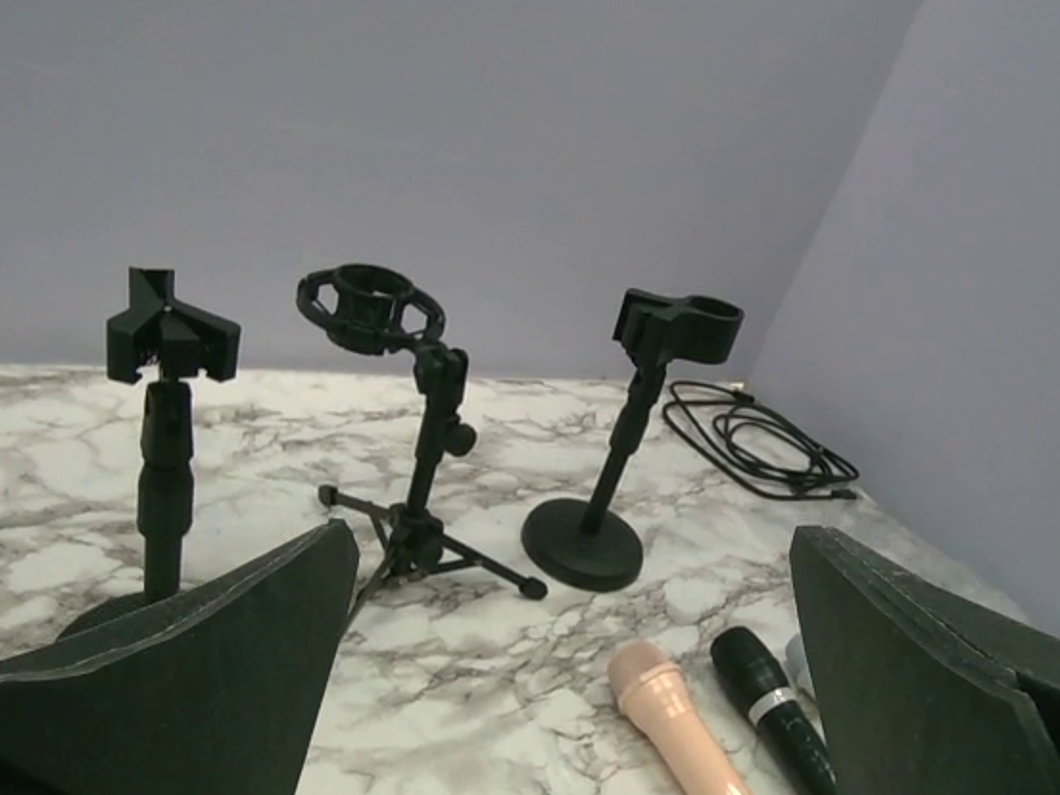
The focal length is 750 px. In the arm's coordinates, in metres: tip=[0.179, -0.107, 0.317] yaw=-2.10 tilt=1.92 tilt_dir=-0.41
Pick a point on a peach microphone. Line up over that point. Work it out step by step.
Peach microphone: pixel (711, 778)
Where the gripper would land: below the picture
Gap right in the picture ≈ 0.164 m
Gap up in the picture ≈ 0.184 m
Picture right, in the arm's axes = (cos(yaw), sin(yaw)) = (cos(-2.10), sin(-2.10)) = (-0.505, -0.863)
Picture up, in the arm's axes = (-sin(yaw), cos(yaw)) = (0.863, -0.505)
Move = gap right × picture right + gap up × picture up = 0.164 × (-0.505, -0.863) + 0.184 × (0.863, -0.505) = (0.076, -0.234) m
Target = tip + move = (0.179, -0.107) + (0.076, -0.234) = (0.255, -0.341) m
Distance to move = √(0.076² + (-0.234)²) = 0.246 m
Lined up to begin with (within 0.02 m)? 0.246 ≥ 0.02, so no
